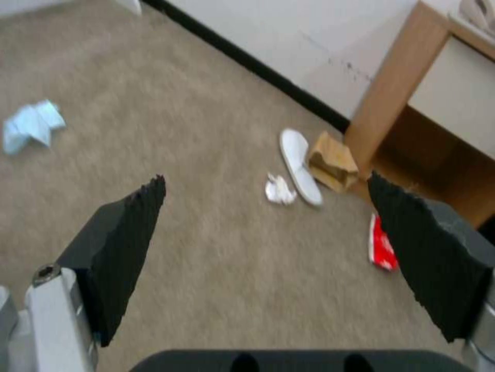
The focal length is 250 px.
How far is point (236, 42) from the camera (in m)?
1.099
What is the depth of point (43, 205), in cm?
47.7
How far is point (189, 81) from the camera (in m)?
0.903
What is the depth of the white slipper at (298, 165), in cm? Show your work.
True size ≈ 24.9 cm
Edges: (289, 129), (309, 203)
Size in the image = √((309 − 289)² + (203 − 129)²) = 77 px
Depth = focal length × true size ÷ size in the image = 250 × 24.9 ÷ 77 = 80.8 cm
